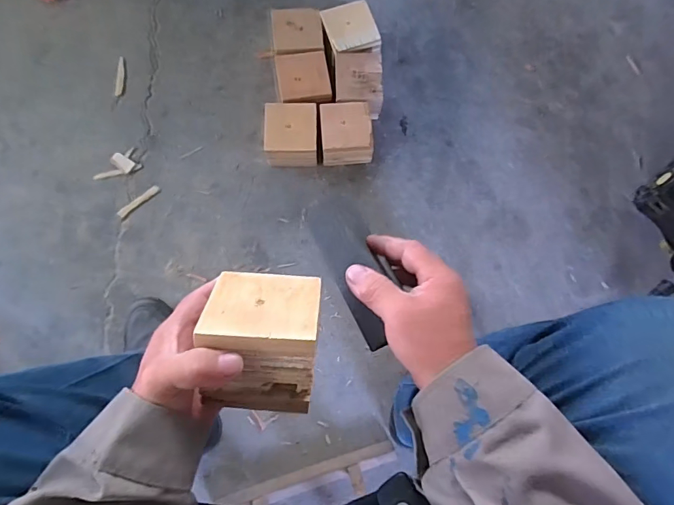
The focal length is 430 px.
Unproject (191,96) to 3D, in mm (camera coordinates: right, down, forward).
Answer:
(-289, -311, 867)

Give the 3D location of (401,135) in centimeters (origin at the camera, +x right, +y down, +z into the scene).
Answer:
(12.6, -23.0, 84.8)

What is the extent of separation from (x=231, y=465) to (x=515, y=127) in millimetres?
821

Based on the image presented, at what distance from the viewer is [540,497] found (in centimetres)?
28.7

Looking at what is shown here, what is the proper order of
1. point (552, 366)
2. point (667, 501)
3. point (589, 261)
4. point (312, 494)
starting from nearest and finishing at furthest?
point (667, 501) → point (552, 366) → point (312, 494) → point (589, 261)

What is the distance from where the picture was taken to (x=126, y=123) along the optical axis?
34.08 inches

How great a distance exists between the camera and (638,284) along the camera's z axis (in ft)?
2.579

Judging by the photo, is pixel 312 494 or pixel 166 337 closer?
pixel 166 337

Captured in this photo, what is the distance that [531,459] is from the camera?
0.948 ft

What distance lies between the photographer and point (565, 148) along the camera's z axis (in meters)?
0.849

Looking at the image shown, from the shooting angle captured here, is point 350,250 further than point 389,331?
Yes

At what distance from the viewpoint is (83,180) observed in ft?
2.753

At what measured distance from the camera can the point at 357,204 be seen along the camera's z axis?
0.822 m

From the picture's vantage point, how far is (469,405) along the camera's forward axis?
0.308 metres

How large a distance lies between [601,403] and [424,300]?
6.27 inches

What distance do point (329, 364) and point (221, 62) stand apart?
2.091 feet

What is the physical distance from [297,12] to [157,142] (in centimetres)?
36.8

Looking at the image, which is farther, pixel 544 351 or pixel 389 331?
pixel 544 351

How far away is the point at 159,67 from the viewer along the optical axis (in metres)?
0.889

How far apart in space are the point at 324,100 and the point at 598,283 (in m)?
0.608

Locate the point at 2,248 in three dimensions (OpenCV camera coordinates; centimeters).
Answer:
(-62.1, -0.8, 81.4)

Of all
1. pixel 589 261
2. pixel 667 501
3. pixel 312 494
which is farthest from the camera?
pixel 589 261

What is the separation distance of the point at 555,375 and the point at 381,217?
19.06 inches
